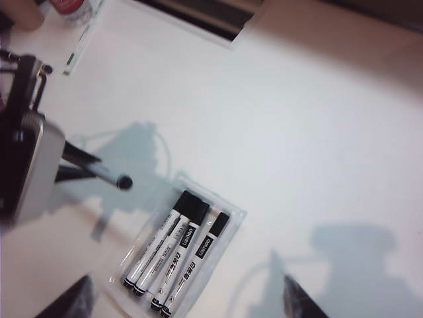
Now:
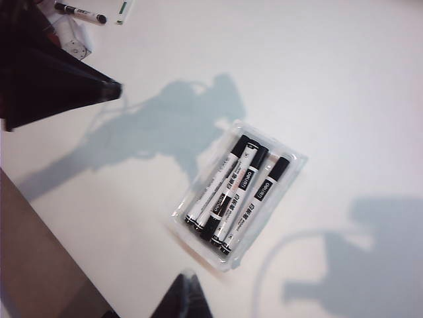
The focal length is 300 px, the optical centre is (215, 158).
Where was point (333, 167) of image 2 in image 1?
[269, 221]
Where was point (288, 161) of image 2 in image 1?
[228, 217]
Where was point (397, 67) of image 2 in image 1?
[319, 128]
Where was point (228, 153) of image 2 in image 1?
[170, 209]
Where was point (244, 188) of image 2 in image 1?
[186, 246]
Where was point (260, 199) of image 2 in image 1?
[201, 256]
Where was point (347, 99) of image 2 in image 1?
[279, 155]
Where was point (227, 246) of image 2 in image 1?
[167, 309]
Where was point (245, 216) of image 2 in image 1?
[186, 275]
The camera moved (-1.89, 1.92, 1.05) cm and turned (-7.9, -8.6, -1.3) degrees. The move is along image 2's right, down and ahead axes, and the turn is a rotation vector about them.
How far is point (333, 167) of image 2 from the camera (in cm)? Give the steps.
Same point in image 1: (269, 221)
Lens distortion: small
Without the rotation = (269, 221) rotated by (7.9, 8.6, 1.3) degrees = (315, 182)
Disparity in x = 315 - 333 = -18 px
Pixels from centre = 315 - 215 = 100 px
Depth = (focal length · move right - pixels from centre · move ahead) / disparity = (300 · (-1.89) - 100 · 1.05) / (-18) = (-567 - 105) / (-18) = -672 / (-18) = 37.3 cm
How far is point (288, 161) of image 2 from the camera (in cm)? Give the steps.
Same point in image 1: (228, 217)
Lens distortion: small
Without the rotation = (228, 217) rotated by (7.9, 8.6, 1.3) degrees = (272, 176)
Disparity in x = 272 - 288 = -16 px
Pixels from centre = 272 - 215 = 57 px
Depth = (focal length · move right - pixels from centre · move ahead) / disparity = (300 · (-1.89) - 57 · 1.05) / (-16) = (-567 - 59.85) / (-16) = -626.85 / (-16) = 39.2 cm
